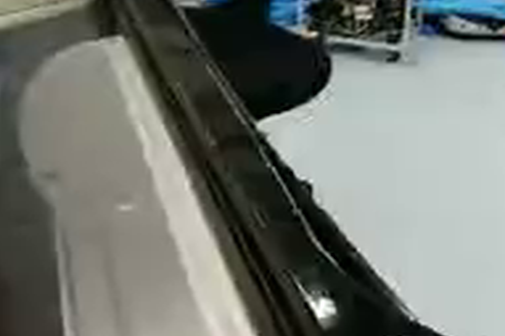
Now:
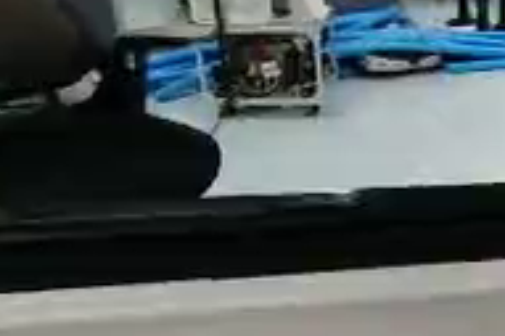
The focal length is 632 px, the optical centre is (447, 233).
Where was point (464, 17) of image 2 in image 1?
out of view
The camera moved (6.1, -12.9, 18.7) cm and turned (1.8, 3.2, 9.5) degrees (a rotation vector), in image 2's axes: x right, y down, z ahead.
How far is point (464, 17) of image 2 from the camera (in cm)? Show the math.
Same point in image 1: out of view, so can't triangulate
Depth ≈ 416.2 cm
